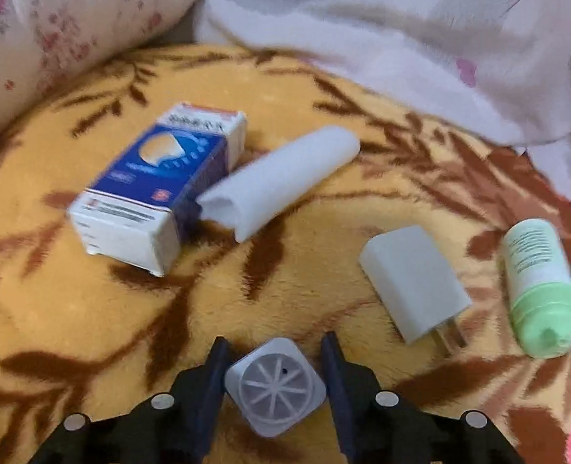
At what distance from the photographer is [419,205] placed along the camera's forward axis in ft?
0.655

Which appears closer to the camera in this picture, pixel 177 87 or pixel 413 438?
pixel 413 438

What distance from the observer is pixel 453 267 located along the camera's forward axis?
16.5cm

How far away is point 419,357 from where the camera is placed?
0.126 m

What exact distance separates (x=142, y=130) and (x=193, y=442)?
0.232 metres

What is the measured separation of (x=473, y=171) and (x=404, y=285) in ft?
0.608

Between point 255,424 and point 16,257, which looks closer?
point 255,424

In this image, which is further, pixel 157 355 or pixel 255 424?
pixel 157 355

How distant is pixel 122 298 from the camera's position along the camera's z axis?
0.415 ft

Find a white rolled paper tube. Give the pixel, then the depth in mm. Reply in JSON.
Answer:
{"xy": [284, 180], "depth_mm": 157}

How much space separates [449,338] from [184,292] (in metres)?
0.133

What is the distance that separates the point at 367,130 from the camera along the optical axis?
0.252 meters

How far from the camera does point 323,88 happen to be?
0.959 ft

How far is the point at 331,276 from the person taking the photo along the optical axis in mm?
149

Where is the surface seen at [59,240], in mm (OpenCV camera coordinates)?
(-131, 0, 141)

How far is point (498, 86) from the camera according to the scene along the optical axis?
249mm

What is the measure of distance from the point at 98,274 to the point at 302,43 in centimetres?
34.7

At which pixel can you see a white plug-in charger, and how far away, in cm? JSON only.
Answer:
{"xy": [414, 283], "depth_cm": 12.9}

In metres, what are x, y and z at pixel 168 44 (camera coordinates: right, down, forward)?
(-0.187, -0.318, 0.404)
